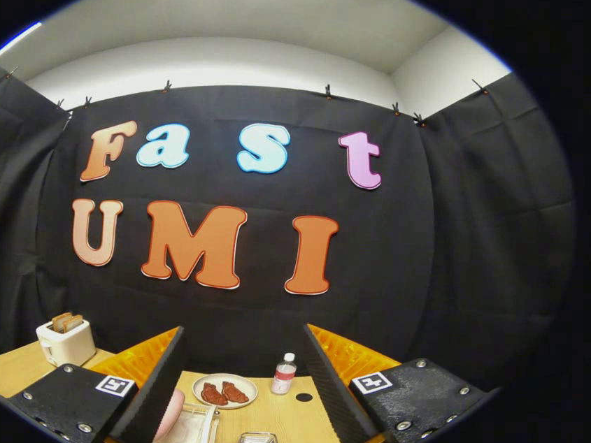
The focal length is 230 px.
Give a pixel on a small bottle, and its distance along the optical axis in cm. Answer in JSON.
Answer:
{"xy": [284, 375], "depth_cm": 50.3}

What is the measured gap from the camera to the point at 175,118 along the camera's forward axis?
30.99 inches

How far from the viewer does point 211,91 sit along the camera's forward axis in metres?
0.850

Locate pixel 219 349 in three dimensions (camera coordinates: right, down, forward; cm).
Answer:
(-23.7, 50.7, 63.8)

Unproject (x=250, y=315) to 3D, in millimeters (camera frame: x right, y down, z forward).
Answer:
(-137, 354, 684)

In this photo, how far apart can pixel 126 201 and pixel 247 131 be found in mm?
557

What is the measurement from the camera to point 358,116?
93.6 centimetres

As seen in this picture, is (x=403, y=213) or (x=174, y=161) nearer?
(x=174, y=161)

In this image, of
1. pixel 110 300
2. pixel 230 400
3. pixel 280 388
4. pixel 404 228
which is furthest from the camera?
pixel 404 228

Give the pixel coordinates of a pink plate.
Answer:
[170,411]

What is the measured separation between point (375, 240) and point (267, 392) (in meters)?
0.693

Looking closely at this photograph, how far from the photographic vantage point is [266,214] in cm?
75.5

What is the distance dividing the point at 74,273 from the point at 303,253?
92.7 cm

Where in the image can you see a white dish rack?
(191, 432)

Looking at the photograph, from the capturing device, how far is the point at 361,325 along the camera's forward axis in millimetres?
749

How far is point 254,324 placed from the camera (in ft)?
2.233

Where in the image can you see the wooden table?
(293,414)

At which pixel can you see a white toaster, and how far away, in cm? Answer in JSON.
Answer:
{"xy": [66, 340], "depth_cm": 28.9}

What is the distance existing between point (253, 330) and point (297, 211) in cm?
48.5

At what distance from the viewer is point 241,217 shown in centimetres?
73.4

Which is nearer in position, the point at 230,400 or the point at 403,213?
the point at 230,400

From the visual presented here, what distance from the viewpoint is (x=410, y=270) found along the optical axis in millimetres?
824
